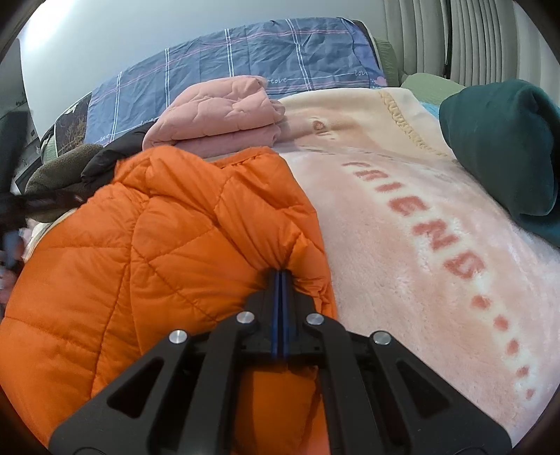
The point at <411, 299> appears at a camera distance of 0.098m.
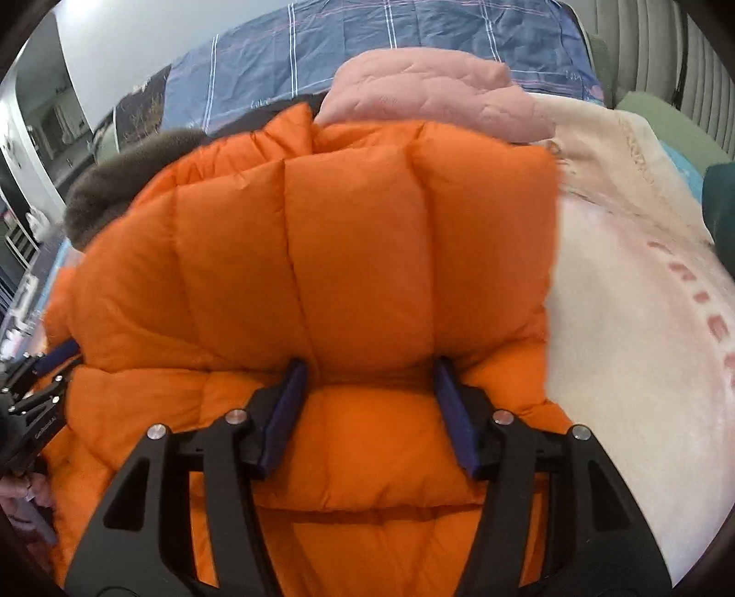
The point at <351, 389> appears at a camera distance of 0.109m.
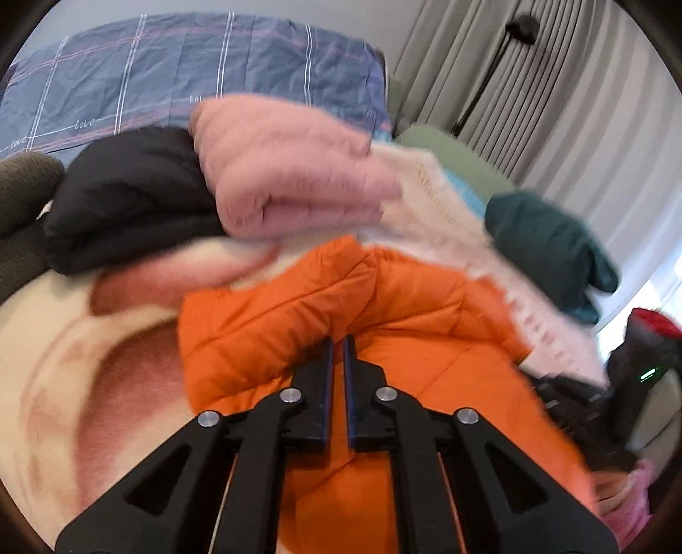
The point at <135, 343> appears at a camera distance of 0.126m.
